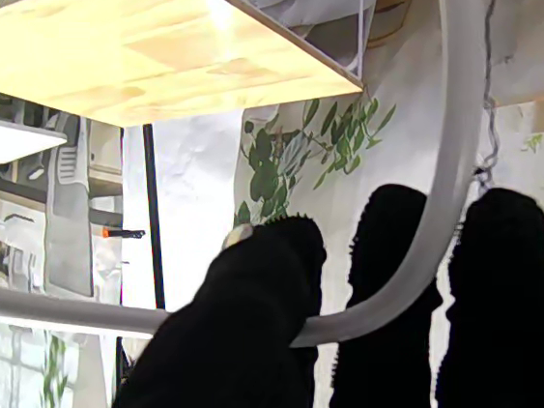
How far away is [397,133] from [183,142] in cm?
75.7

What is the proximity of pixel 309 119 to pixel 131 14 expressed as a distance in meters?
0.567

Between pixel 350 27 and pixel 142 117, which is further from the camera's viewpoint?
pixel 350 27

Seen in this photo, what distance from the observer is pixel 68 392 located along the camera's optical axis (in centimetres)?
175.2

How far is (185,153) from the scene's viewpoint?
54.13 inches

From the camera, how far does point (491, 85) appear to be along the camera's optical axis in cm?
63.4

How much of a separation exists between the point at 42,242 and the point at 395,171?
162.4 centimetres

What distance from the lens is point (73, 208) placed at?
5.959 feet

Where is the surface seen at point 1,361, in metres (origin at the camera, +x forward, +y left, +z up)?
(2.270, 1.079, -0.645)

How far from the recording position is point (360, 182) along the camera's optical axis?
0.781m

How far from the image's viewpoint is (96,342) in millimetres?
1645

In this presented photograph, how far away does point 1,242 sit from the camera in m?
2.339

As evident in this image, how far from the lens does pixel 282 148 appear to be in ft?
3.237

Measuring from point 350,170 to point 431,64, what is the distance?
190 millimetres

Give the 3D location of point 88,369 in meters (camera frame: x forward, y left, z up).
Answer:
(1.659, 0.548, -0.507)

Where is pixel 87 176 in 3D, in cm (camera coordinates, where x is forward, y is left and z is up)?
(173.3, 54.5, 7.4)

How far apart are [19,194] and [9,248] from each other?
0.239 metres

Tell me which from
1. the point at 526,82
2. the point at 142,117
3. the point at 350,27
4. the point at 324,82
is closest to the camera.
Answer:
the point at 324,82

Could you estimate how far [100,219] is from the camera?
63.12 inches

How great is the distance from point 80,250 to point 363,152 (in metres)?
1.240

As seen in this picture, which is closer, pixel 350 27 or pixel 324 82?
pixel 324 82

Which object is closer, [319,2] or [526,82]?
[526,82]

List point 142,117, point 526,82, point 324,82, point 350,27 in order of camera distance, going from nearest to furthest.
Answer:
point 324,82 → point 526,82 → point 142,117 → point 350,27
